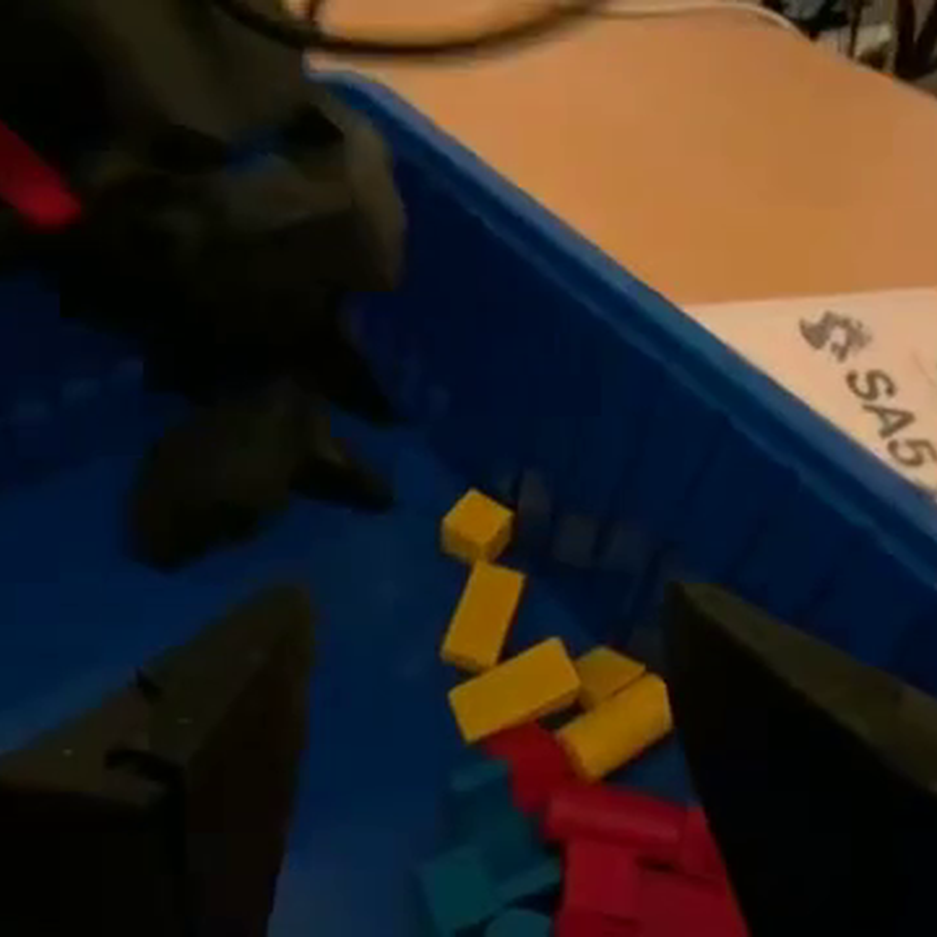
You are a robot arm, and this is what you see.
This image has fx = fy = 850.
In the photo, do the fingertips sit to the right or to the left of the yellow cube at (605, 665)?
=> left
Measured from the camera's view, what's the offset of the yellow block at (524, 691) from the yellow cube at (605, 665) in left/right, up/down and forward/back? No need to be exact.
=> left: 4 centimetres / down: 1 centimetre / back: 1 centimetre
